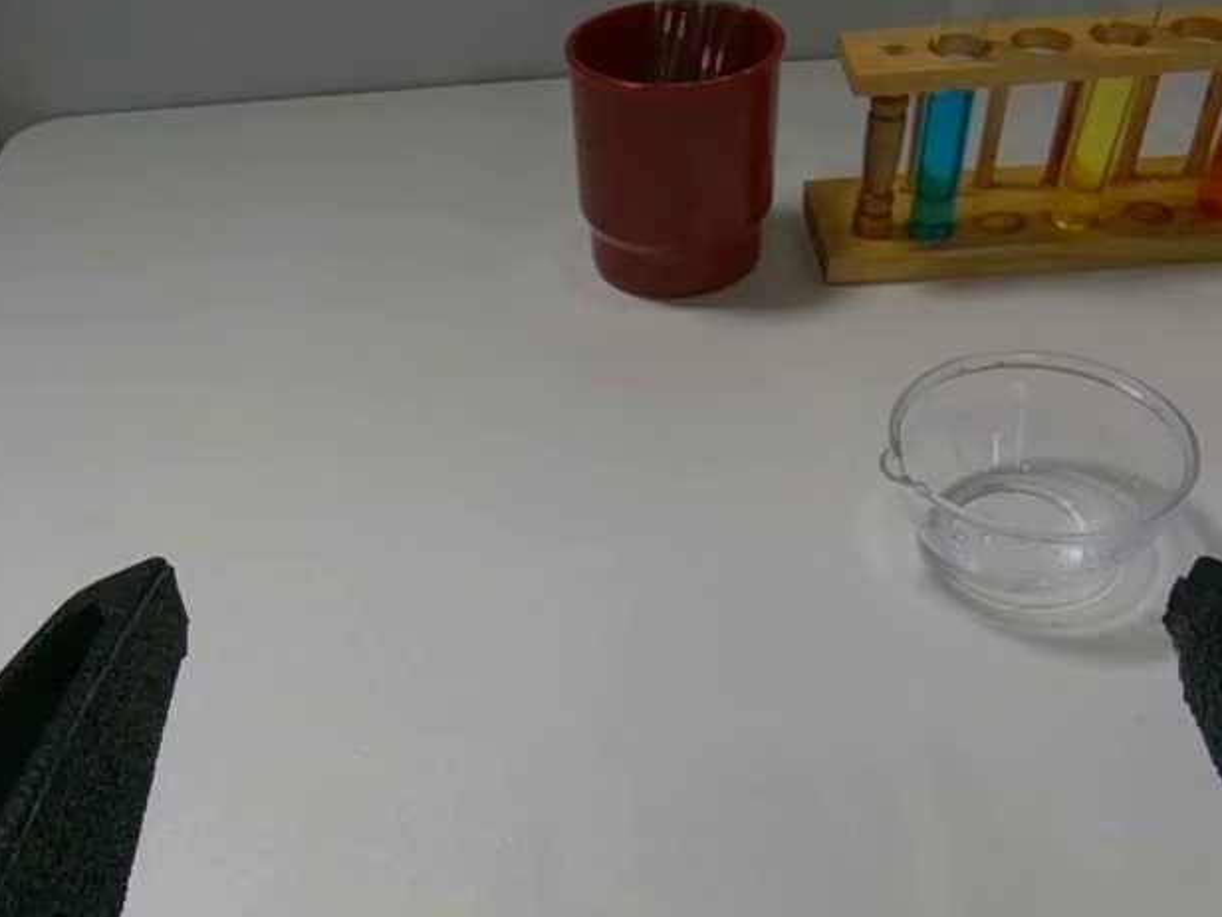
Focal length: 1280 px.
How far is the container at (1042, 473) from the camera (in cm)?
42.8
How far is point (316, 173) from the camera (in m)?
0.60
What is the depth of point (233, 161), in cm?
62.0
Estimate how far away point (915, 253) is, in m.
0.50
